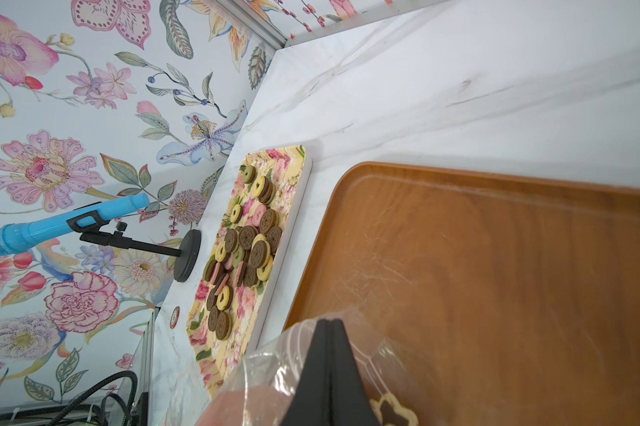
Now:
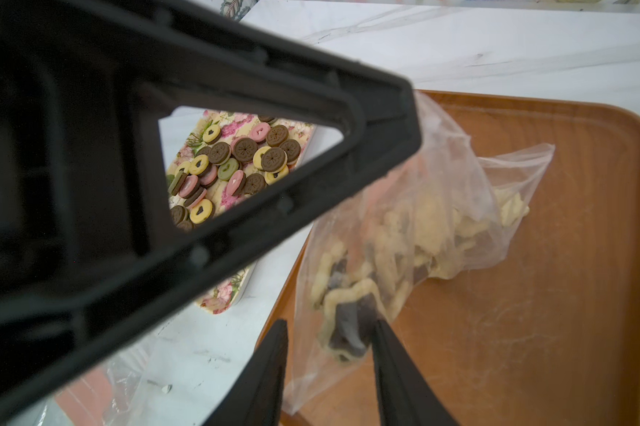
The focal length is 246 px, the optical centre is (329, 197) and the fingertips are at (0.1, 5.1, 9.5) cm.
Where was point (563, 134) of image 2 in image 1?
[589, 238]
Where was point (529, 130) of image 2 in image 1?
[525, 228]
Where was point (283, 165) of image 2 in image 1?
[267, 258]
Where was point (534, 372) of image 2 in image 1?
out of view
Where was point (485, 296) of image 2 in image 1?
out of view
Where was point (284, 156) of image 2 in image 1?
[266, 250]
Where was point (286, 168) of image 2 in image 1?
[270, 261]
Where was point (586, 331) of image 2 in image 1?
out of view
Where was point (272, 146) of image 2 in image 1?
[263, 234]
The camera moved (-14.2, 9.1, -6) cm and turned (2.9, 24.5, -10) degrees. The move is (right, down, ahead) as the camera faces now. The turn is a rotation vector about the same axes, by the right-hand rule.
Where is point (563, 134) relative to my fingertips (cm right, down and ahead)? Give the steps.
Same point in image 1: (589, 238)
Lens distortion: small
With the camera's turn undone = (589, 238) rotated by (-2.9, -24.5, 10) degrees = (422, 265)
Parallax in x = 422 - 563 = -141 px
Pixels from centre = 422 - 329 = 93 px
Depth = (focal length * move right - pixels from centre * move ahead) / parallax = (246 * (-14.2) - 93 * (-6)) / (-141) = (-3493.2 - (-558)) / (-141) = -2935.2 / (-141) = 20.8 cm
Right of the camera ≈ 19.9 cm
Down from the camera ≈ -5.0 cm
Offset = (right, down, depth) - fingertips = (19.9, -5.0, 20.8) - (0.1, 5.1, 9.5) = (19.8, -10.1, 11.3) cm
Between the fingers? no
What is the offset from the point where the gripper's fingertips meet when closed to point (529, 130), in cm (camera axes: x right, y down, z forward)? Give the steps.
Same point in image 1: (525, 228)
Lens distortion: small
With the camera's turn undone = (525, 228) rotated by (-2.9, -24.5, 10) degrees = (385, 253)
Parallax in x = 385 - 529 = -144 px
Pixels from centre = 385 - 329 = 56 px
Depth = (focal length * move right - pixels from centre * move ahead) / parallax = (246 * (-14.2) - 56 * (-6)) / (-144) = (-3493.2 - (-336)) / (-144) = -3157.2 / (-144) = 21.9 cm
Right of the camera ≈ 17.9 cm
Down from the camera ≈ -5.5 cm
Offset = (right, down, depth) - fingertips = (17.9, -5.5, 21.9) - (0.1, 5.1, 9.5) = (17.8, -10.6, 12.4) cm
Between the fingers? no
